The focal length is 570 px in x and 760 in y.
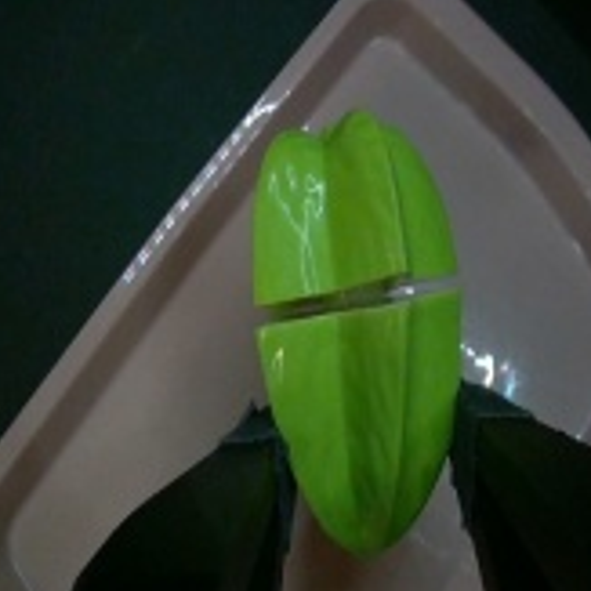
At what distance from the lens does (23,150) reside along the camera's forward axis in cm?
19.6

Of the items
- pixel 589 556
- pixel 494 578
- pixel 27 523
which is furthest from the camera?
pixel 27 523

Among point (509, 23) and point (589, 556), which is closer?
point (589, 556)

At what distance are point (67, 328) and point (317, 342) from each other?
4.11 inches

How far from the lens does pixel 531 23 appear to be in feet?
0.692

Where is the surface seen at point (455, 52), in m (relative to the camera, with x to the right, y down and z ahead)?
(0.056, -0.063, 0.198)

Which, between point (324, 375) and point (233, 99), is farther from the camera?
point (233, 99)

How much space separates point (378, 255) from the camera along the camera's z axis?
0.110 meters

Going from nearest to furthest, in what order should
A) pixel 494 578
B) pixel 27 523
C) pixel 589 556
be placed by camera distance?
pixel 589 556, pixel 494 578, pixel 27 523

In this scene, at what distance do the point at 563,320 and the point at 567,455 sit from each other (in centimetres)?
10.6

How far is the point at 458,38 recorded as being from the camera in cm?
19.7

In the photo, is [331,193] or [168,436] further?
[168,436]

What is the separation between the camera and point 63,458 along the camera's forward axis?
0.177m

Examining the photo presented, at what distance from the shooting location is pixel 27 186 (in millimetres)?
194

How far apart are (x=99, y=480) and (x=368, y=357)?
0.341 ft

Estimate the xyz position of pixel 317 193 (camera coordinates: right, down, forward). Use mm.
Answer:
(5, -15, 117)

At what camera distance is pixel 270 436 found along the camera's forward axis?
0.373ft

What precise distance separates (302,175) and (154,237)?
0.266 ft

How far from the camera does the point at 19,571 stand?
0.559 ft

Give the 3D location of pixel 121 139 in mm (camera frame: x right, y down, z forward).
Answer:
(-58, -39, 198)

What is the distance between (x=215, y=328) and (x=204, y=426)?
24 millimetres

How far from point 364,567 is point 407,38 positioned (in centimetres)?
13.8

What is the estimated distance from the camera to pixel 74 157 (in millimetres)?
196
